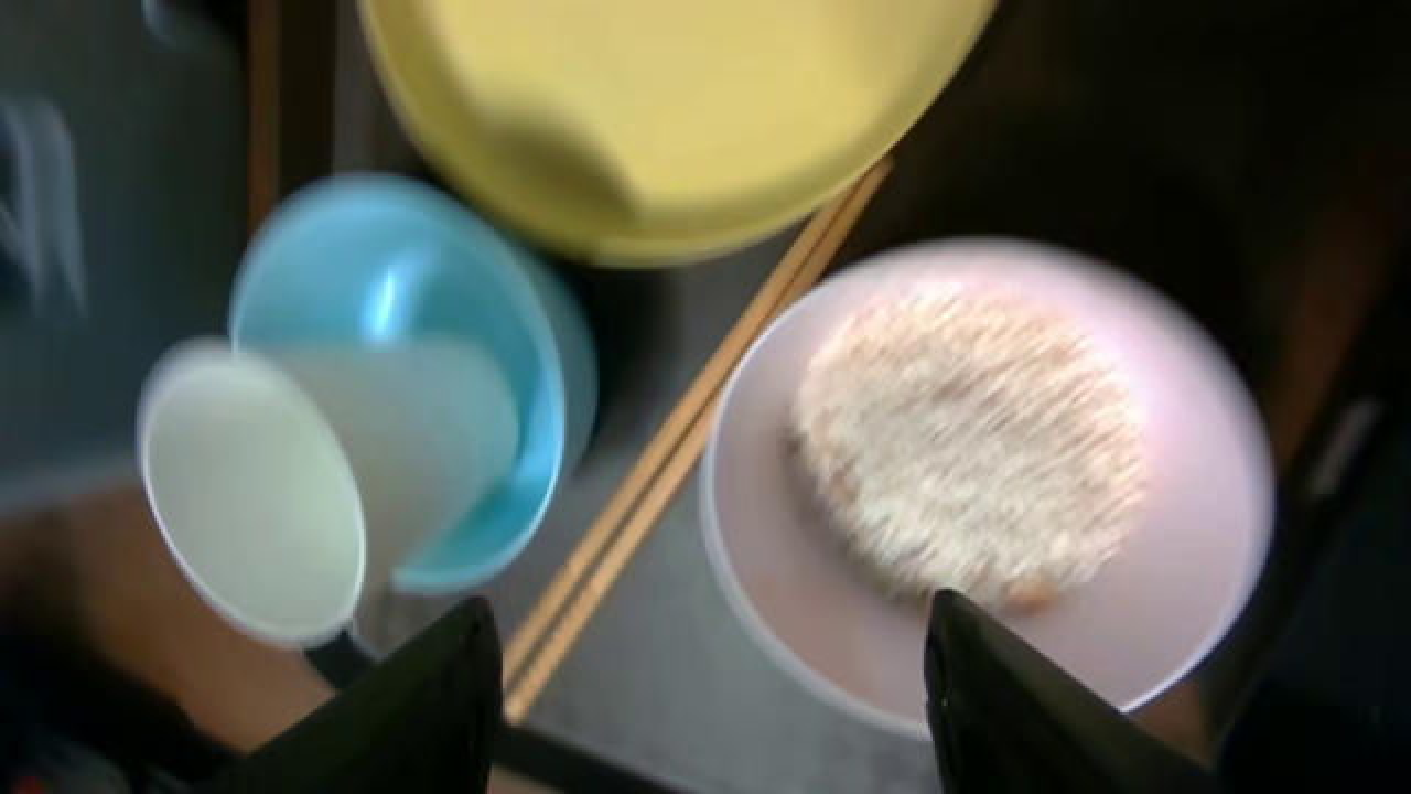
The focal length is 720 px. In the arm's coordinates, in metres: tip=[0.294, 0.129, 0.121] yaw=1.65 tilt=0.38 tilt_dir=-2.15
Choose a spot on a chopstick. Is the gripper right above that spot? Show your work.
Chopstick: pixel (677, 442)
Spot straight below the gripper: (829, 434)
Offset right in the image ≈ -0.050 m
Offset up in the image ≈ -0.007 m
Image right, in the arm's axes = (cos(yaw), sin(yaw)) = (cos(1.65), sin(1.65)) = (-0.079, 0.997)
Image up, in the arm's axes = (-sin(yaw), cos(yaw)) = (-0.997, -0.079)
Move = offset right × image right + offset up × image up = -0.050 × (-0.079, 0.997) + (-0.007) × (-0.997, -0.079) = (0.011, -0.049) m
Target = tip + move = (0.294, 0.129) + (0.011, -0.049) = (0.305, 0.080) m
Distance to move = √(0.011² + (-0.049)²) = 0.050 m
Lined up (within 0.02 m)? 0.050 ≥ 0.02, so no
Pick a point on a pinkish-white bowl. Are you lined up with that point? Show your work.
Pinkish-white bowl: pixel (1129, 629)
Spot straight below the gripper: (829, 434)
Offset right in the image ≈ 0.081 m
Offset up in the image ≈ -0.042 m
Image right, in the arm's axes = (cos(yaw), sin(yaw)) = (cos(1.65), sin(1.65)) = (-0.079, 0.997)
Image up, in the arm's axes = (-sin(yaw), cos(yaw)) = (-0.997, -0.079)
Move = offset right × image right + offset up × image up = 0.081 × (-0.079, 0.997) + (-0.042) × (-0.997, -0.079) = (0.035, 0.084) m
Target = tip + move = (0.294, 0.129) + (0.035, 0.084) = (0.329, 0.213) m
Distance to move = √(0.035² + 0.084²) = 0.091 m
Lined up (within 0.02 m)? 0.091 ≥ 0.02, so no
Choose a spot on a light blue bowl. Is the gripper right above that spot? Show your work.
Light blue bowl: pixel (375, 267)
Spot straight below the gripper: (829, 434)
Offset right in the image ≈ -0.150 m
Offset up in the image ≈ 0.047 m
Image right, in the arm's axes = (cos(yaw), sin(yaw)) = (cos(1.65), sin(1.65)) = (-0.079, 0.997)
Image up, in the arm's axes = (-sin(yaw), cos(yaw)) = (-0.997, -0.079)
Move = offset right × image right + offset up × image up = -0.150 × (-0.079, 0.997) + 0.047 × (-0.997, -0.079) = (-0.035, -0.153) m
Target = tip + move = (0.294, 0.129) + (-0.035, -0.153) = (0.259, -0.024) m
Distance to move = √((-0.035)² + (-0.153)²) = 0.157 m
Lined up (within 0.02 m)? 0.157 ≥ 0.02, so no
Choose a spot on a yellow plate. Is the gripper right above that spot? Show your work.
Yellow plate: pixel (649, 124)
Spot straight below the gripper: (829, 434)
Offset right in the image ≈ -0.056 m
Offset up in the image ≈ 0.090 m
Image right, in the arm's axes = (cos(yaw), sin(yaw)) = (cos(1.65), sin(1.65)) = (-0.079, 0.997)
Image up, in the arm's axes = (-sin(yaw), cos(yaw)) = (-0.997, -0.079)
Move = offset right × image right + offset up × image up = -0.056 × (-0.079, 0.997) + 0.090 × (-0.997, -0.079) = (-0.085, -0.063) m
Target = tip + move = (0.294, 0.129) + (-0.085, -0.063) = (0.209, 0.066) m
Distance to move = √((-0.085)² + (-0.063)²) = 0.106 m
Lined up (within 0.02 m)? 0.106 ≥ 0.02, so no
